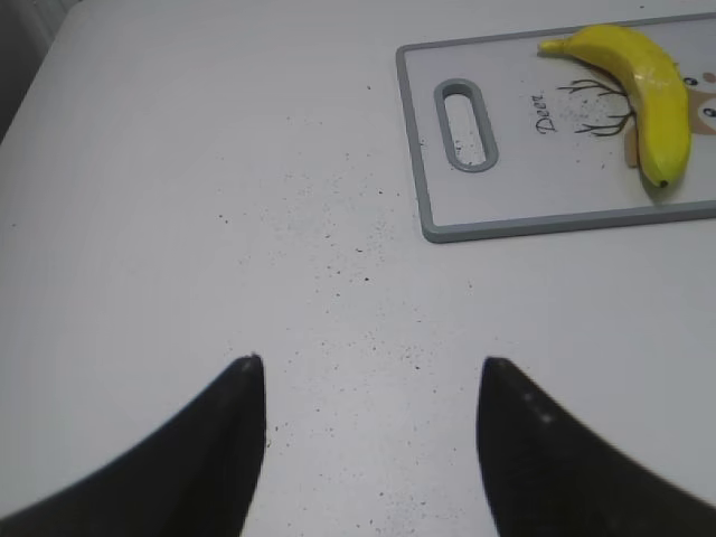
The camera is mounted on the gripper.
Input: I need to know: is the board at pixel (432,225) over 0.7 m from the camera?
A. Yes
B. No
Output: B
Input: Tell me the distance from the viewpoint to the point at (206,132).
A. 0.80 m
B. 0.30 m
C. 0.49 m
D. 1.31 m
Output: C
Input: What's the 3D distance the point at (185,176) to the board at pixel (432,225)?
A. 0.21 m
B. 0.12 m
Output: A
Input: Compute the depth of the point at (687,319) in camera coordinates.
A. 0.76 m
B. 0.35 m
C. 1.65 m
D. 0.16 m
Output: B
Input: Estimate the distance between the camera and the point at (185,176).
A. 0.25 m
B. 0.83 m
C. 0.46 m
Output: C
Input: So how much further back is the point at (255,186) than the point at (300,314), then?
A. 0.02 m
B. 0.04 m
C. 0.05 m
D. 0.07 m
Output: D
